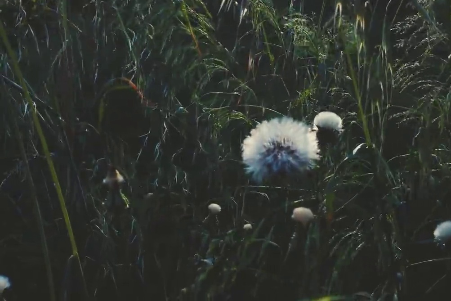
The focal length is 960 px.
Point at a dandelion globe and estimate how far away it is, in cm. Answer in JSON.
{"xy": [279, 149], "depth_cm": 59.4}
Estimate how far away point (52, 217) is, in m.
0.71
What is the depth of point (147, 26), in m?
0.77
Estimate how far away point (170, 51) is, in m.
0.76
